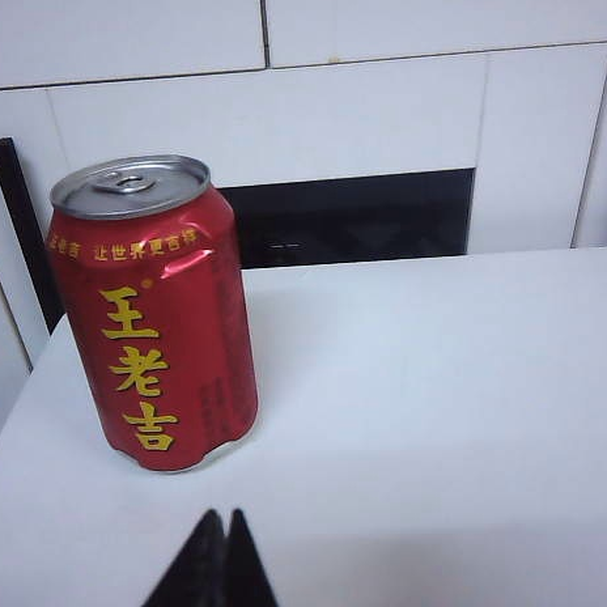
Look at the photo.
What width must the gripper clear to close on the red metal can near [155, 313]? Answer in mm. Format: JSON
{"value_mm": 62}
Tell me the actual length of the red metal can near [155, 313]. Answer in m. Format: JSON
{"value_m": 0.119}
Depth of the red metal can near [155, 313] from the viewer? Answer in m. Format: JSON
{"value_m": 0.196}
